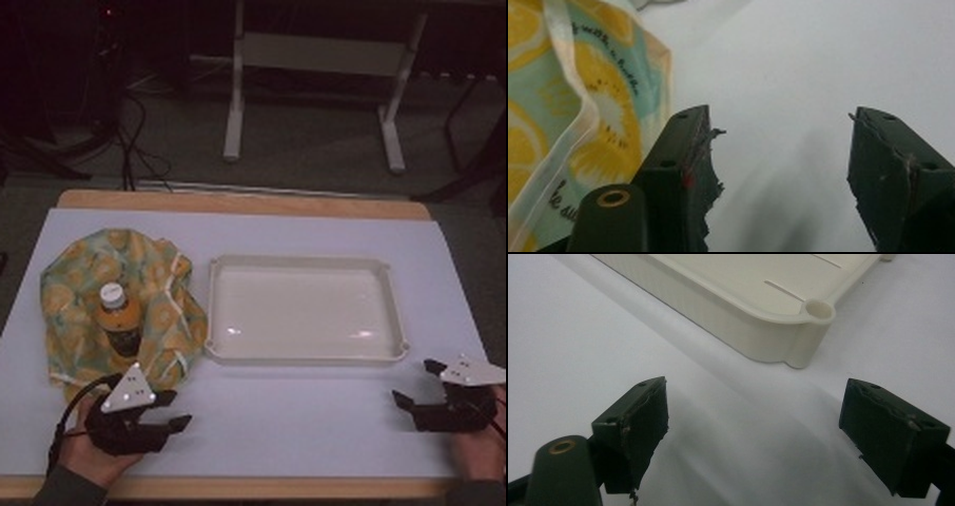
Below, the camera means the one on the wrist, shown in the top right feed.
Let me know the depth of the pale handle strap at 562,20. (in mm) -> Close to 108 mm.
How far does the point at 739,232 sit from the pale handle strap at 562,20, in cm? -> Just about 8.3 cm.
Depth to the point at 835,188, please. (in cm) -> 13.0 cm.
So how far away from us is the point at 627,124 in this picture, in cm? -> I'd say 11.0 cm.
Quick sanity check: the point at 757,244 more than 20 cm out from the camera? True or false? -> False
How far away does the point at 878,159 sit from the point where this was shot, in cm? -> Roughly 8.5 cm.
